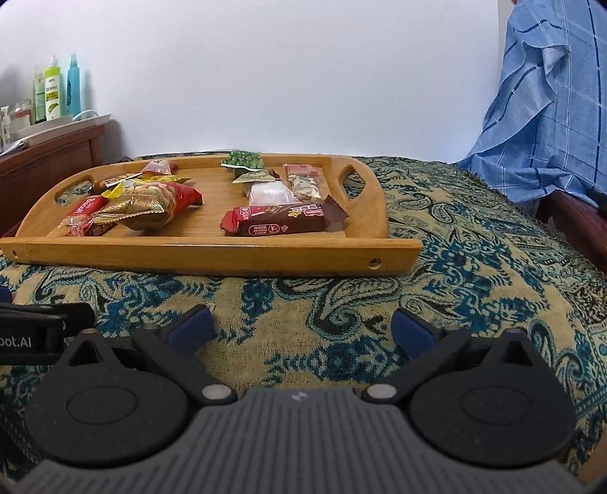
Going by depth from the camera, is pixel 106,381 the nearer one relative to pixel 380,136? Yes or no? -> yes
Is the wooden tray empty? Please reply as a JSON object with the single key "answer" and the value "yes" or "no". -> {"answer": "no"}
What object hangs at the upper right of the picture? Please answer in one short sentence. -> It is a light blue cloth with a pattern of lines.
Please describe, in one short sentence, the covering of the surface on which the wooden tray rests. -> The surface is covered with a paisley-patterned cloth in blue, green and beige.
Give me the range from the camera to pixel 64,184. I need it in millimeters. -> The camera is 256 mm from pixel 64,184.
What depth would a depth sensor at the camera report for the point located at 243,159, in millimeters? -> Looks like 321 mm.
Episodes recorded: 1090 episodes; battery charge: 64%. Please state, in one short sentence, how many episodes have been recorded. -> A total of 1090 episodes have been recorded.
